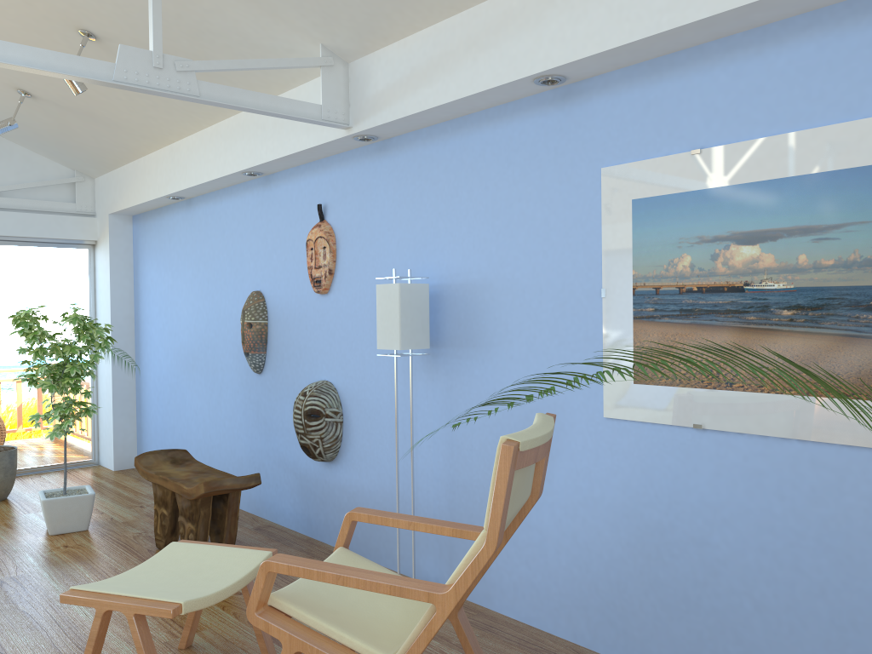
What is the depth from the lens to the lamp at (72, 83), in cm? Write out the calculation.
Edge pixels: (85, 30), (73, 94)
Actual span across the line of sight ≈ 36.2 cm
Span in pixels = √((85 − 73)² + (94 − 30)²) = 65 px
Focal length ≈ 760 px
Depth = focal length × actual span ÷ span in pixels = 760 × 36.2 ÷ 65 = 423.3 cm
